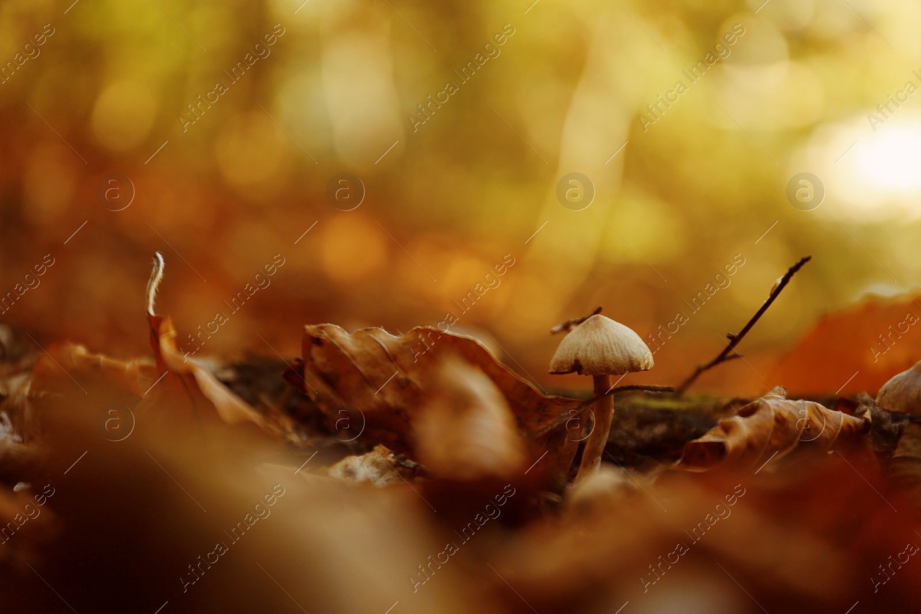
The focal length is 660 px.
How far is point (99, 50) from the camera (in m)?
0.177
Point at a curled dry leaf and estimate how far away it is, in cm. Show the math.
Pixel: (406, 382)
Opposite edges: (299, 365), (578, 404)
Span in pixels = sqrt((578 - 299)^2 + (404 - 365)^2) = 282 px
True span: about 5.9 cm
Distance = focal length * true span / span in pixels = 660 * 5.9 / 282 = 13.8 cm
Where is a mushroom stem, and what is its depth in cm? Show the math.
Pixel: (598, 428)
Opposite edges: (589, 474), (608, 376)
Span in pixels = sqrt((608 - 589)^2 + (474 - 376)^2) = 100 px
True span: about 2.2 cm
Distance = focal length * true span / span in pixels = 660 * 2.2 / 100 = 14.5 cm
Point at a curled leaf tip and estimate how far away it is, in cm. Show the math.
Pixel: (155, 281)
Opposite edges: (149, 314), (159, 252)
Span in pixels = sqrt((159 - 149)^2 + (314 - 252)^2) = 63 px
True span: about 1.5 cm
Distance = focal length * true span / span in pixels = 660 * 1.5 / 63 = 15.7 cm
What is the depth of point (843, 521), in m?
0.137
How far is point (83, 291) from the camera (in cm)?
17.3
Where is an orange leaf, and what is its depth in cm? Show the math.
Pixel: (771, 433)
Opposite edges: (684, 451), (868, 412)
Span in pixels = sqrt((868 - 684)^2 + (451 - 412)^2) = 188 px
True span: about 3.9 cm
Distance = focal length * true span / span in pixels = 660 * 3.9 / 188 = 13.7 cm
